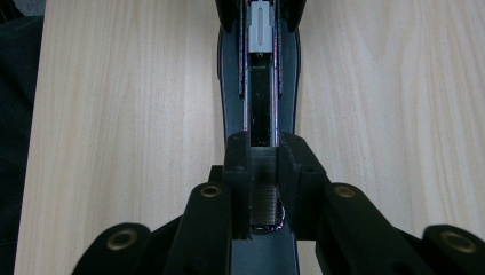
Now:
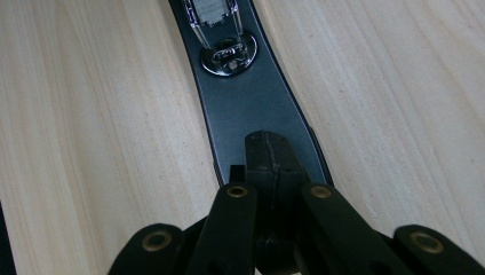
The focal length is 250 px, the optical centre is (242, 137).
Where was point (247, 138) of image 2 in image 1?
on the gripper
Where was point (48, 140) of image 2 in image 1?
[78, 205]
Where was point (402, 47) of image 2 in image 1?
hidden
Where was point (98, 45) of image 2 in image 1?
[150, 137]
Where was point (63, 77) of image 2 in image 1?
[110, 153]
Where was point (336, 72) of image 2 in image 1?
hidden
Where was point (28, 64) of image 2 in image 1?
[83, 128]
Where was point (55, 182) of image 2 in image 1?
[72, 246]
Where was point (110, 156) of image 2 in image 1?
hidden
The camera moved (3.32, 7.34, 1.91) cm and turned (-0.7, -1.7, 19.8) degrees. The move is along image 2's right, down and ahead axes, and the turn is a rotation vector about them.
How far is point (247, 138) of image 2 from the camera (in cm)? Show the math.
Match in image 1: it moves with the camera, so can't triangulate
Depth ≈ 10.8 cm
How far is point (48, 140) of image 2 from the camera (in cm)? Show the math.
Match in image 1: (78, 205)
Lens distortion: small
With the camera's turn undone = (78, 205) rotated by (0.7, 1.7, -19.8) degrees = (120, 250)
Shift in y = 250 − 140 = 110 px
Pixels from centre = 250 − 137 = 113 px
Depth = (focal length × move down − pixels from centre × move ahead) / shift = (250 × 7.34 − 113 × 1.91) / 110 = (1835 − 215.83) / 110 = 1619.17 / 110 = 14.7 cm
